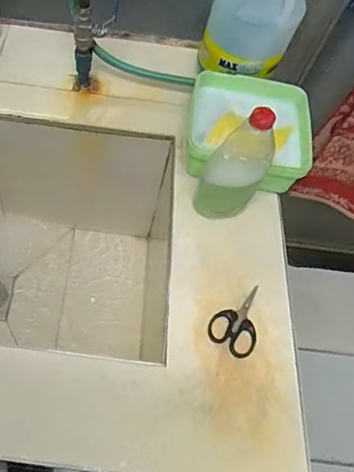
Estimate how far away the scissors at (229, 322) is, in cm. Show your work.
Edges: (251, 289), (251, 354)
Real size across the view ≈ 8.8 cm
Size in pixels = 354 - 289 = 65 px
Focal length ≈ 460 px
Distance from the camera = focal length · real size / size in pixels = 460 · 8.8 / 65 = 62.3 cm
